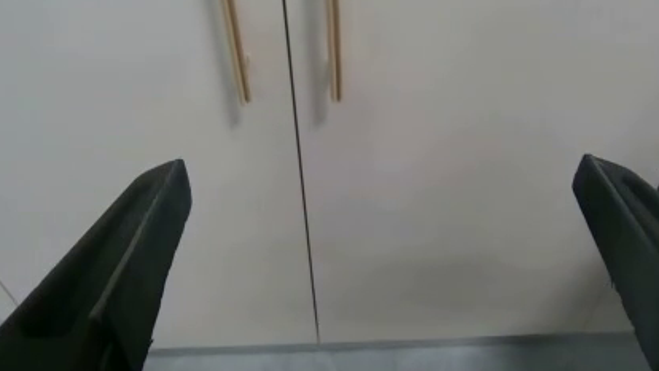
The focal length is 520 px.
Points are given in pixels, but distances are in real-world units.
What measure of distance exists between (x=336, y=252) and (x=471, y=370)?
1.368ft

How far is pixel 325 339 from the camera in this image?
81.8cm

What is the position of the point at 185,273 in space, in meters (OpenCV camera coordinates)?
(-0.185, 0.113, 0.671)

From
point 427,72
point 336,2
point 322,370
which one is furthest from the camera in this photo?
point 322,370

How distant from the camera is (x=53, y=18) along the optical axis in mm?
426

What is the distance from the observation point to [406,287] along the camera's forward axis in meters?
0.721

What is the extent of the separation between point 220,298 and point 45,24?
41.6 centimetres

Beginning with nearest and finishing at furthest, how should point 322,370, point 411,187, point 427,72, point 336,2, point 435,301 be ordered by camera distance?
point 336,2, point 427,72, point 411,187, point 435,301, point 322,370

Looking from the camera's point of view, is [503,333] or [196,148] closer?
[196,148]

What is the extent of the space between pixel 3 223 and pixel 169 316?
0.252 meters

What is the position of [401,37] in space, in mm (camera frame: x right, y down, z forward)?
(63, -128, 449)

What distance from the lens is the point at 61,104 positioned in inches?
19.06

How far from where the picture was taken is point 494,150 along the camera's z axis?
0.545 metres

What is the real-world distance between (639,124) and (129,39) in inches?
19.76

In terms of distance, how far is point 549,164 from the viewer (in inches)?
22.18

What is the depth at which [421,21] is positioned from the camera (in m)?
0.439

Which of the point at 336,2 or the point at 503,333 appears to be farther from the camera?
the point at 503,333

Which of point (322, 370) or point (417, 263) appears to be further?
point (322, 370)

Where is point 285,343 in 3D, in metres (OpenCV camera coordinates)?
(-0.068, 0.250, 0.816)

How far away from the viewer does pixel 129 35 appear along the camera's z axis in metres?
0.440

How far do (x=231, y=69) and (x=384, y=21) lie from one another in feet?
0.461

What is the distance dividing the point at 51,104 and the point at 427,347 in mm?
726

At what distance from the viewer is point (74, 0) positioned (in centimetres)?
41.6
